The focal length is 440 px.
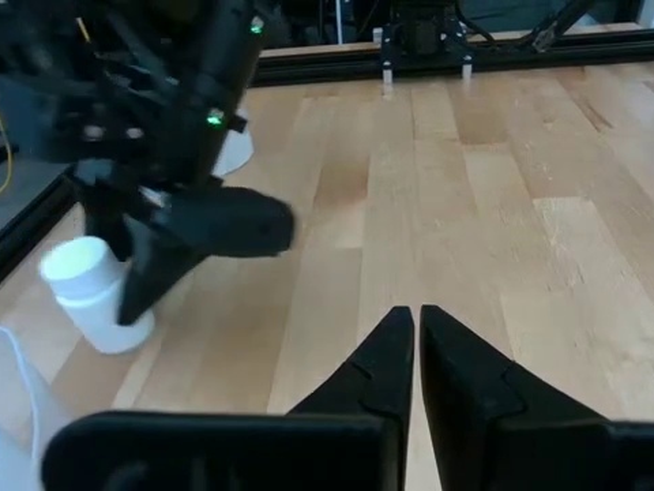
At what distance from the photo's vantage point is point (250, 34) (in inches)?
9.52

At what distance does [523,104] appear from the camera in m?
0.50

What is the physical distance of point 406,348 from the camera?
0.08 meters

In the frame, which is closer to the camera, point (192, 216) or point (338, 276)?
point (192, 216)

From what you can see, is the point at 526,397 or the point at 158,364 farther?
the point at 158,364

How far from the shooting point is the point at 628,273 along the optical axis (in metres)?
0.28

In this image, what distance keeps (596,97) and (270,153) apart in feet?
1.25

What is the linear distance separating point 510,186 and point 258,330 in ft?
0.82

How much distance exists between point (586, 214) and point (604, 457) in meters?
0.36

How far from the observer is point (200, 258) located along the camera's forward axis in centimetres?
28.6

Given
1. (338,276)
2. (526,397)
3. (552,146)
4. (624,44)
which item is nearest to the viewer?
(526,397)

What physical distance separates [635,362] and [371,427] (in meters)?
0.27

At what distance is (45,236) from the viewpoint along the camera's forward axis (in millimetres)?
408

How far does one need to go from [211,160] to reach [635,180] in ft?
1.14

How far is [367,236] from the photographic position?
35.0 cm

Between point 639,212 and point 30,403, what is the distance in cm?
44.1

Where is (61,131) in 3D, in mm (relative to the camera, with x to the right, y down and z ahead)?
(-118, -51, 207)

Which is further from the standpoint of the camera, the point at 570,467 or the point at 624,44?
the point at 624,44

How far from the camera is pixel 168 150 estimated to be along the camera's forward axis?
24.4 cm

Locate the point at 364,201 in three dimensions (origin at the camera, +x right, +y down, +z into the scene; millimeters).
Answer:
(34, -39, 388)

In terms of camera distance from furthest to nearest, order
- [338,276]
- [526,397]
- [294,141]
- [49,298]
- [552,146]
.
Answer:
[294,141]
[552,146]
[49,298]
[338,276]
[526,397]

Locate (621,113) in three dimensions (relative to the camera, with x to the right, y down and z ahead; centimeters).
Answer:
(32.1, -14.3, 45.4)

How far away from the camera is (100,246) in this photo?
27.7 centimetres
